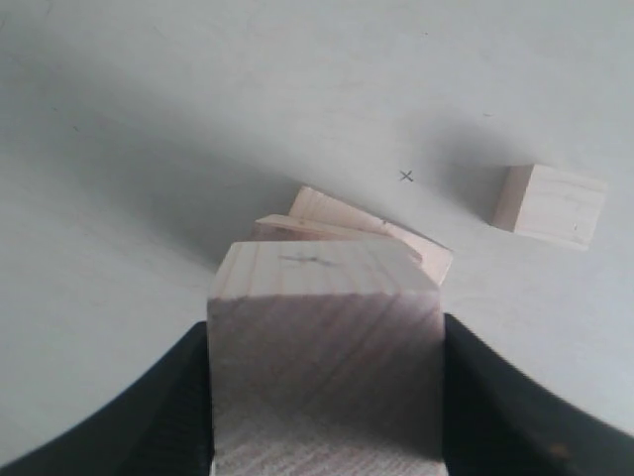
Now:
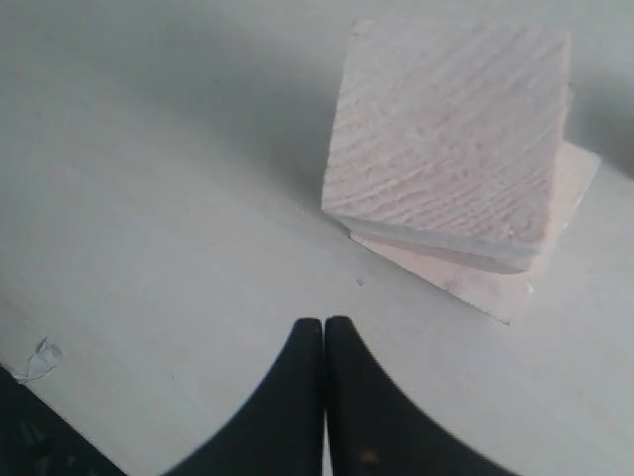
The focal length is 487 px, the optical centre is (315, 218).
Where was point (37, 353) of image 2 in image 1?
out of view
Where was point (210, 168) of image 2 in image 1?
[84, 225]
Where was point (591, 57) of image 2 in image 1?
[451, 106]
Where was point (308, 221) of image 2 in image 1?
[198, 275]
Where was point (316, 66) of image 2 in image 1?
[188, 112]
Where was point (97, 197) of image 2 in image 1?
out of view
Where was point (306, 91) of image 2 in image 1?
[180, 140]
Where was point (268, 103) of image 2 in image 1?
[141, 153]
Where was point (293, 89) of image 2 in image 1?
[166, 138]
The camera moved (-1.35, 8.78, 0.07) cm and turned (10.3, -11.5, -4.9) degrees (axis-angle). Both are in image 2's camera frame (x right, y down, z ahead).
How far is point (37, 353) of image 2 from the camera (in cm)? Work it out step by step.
Match in image 1: out of view, so can't triangulate
Estimated depth ≈ 34.8 cm
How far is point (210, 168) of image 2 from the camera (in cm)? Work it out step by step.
Match in image 1: (84, 225)
Lens distortion: small
Without the rotation = (84, 225) rotated by (-10.3, 11.5, 4.9) degrees = (189, 295)
Parallax in y = 295 - 168 = 127 px
Pixels from centre = 295 - 218 = 77 px
Depth = (focal length × move down - pixels from centre × move ahead) / parallax = (487 × 8.78 - 77 × 0.07) / 127 = (4275.86 - 5.39) / 127 = 4270.47 / 127 = 33.6 cm
